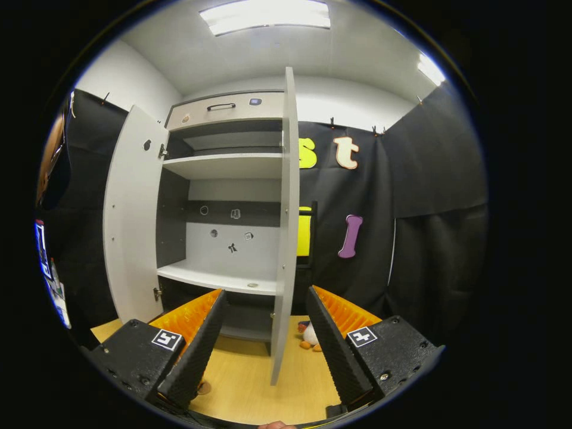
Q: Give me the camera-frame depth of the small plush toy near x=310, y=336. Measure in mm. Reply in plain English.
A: 505 millimeters from the camera.
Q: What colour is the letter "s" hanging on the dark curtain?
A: Yellow
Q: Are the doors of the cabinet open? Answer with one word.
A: Yes
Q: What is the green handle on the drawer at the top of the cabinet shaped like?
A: The drawer handle isn't green; it is a black bar-shaped pull.
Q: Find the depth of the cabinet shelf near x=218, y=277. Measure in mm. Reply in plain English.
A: The camera is 620 millimeters from the cabinet shelf near x=218, y=277.
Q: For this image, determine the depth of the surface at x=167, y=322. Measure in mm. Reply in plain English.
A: The depth is 72 millimeters.
